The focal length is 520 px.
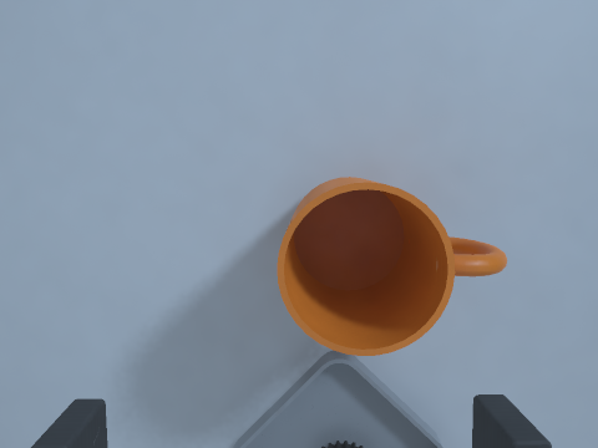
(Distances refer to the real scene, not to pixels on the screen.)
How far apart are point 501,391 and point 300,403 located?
0.131 metres

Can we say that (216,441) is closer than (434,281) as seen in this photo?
No

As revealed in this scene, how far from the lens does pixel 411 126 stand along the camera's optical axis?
0.329 m

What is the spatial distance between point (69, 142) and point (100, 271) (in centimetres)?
8.7

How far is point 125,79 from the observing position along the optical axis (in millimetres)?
331

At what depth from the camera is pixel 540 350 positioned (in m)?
0.342

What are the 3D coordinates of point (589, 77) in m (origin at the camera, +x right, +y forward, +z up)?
(0.176, 0.323, 0.089)

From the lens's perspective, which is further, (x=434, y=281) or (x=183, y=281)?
(x=183, y=281)

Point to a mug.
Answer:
(371, 266)

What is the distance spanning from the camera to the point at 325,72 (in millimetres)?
327

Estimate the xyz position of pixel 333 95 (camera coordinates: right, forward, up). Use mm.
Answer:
(21, 329, 81)

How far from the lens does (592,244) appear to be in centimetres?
33.4

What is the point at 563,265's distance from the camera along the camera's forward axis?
13.23 inches

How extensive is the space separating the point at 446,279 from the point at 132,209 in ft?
0.687

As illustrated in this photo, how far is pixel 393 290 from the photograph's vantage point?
0.300 metres

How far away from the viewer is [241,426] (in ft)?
1.162

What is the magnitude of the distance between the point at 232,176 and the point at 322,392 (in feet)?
0.505
